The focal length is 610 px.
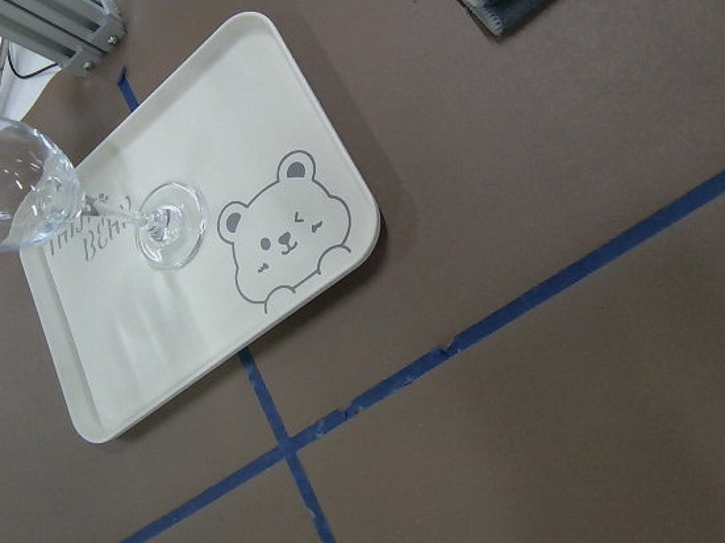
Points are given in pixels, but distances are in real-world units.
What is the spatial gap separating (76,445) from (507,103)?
425mm

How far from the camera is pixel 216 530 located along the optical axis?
1.395ft

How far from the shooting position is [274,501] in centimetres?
40.7

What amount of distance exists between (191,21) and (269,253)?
0.213 metres

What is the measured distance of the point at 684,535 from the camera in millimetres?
301

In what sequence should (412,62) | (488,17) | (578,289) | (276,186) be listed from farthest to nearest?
(276,186), (412,62), (488,17), (578,289)

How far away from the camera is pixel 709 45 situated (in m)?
0.322

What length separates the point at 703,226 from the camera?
31.4 centimetres

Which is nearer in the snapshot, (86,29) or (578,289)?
(578,289)

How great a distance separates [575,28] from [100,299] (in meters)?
0.406

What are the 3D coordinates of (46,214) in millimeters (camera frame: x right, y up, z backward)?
(-185, 33, -354)

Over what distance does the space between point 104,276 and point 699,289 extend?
1.412 ft

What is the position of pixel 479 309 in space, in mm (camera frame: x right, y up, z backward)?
(69, -23, -360)

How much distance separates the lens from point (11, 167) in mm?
335

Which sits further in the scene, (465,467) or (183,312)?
(183,312)

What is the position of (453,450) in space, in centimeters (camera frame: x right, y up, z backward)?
(5.3, -10.5, -35.8)

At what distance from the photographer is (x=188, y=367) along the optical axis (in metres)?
0.451

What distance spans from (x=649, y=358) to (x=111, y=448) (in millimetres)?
397

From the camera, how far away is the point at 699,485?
11.85 inches

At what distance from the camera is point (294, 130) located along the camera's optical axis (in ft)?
1.420

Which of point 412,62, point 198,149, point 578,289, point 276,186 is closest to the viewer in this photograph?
point 578,289

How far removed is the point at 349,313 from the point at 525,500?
15.2 centimetres
